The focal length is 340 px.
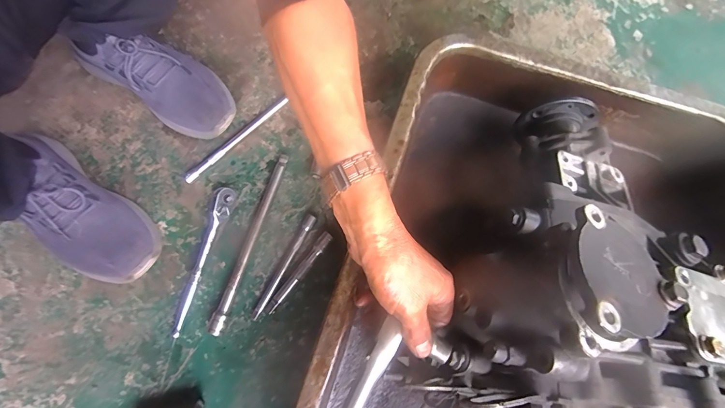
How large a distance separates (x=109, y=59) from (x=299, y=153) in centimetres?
26.7

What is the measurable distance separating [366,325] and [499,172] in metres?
0.28

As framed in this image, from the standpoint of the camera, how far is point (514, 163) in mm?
483

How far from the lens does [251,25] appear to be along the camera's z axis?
55.9 cm

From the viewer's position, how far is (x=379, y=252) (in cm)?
24.9

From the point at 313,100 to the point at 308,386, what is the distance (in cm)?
25.7

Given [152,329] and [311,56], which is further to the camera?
[152,329]

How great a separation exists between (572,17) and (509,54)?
0.26m

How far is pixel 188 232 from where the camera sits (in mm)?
471

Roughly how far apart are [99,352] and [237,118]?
0.35 meters

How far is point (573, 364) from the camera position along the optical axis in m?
0.23

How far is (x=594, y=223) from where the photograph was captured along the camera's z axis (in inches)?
9.07

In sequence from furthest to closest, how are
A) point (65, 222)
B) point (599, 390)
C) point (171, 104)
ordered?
1. point (171, 104)
2. point (65, 222)
3. point (599, 390)

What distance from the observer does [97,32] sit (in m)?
0.40

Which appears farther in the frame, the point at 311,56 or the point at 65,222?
the point at 65,222

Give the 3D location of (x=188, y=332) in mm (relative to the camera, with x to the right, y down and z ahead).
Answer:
(-221, 163, 435)

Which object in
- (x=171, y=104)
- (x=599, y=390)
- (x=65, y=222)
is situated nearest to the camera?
(x=599, y=390)

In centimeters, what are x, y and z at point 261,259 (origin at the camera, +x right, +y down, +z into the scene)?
(-13.7, 7.5, 46.6)

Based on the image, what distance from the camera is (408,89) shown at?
423 millimetres

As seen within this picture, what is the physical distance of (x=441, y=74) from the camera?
1.673 ft

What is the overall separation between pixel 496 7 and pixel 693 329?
539 millimetres

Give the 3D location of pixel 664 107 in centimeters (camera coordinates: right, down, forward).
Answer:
(37.9, -12.2, 43.2)
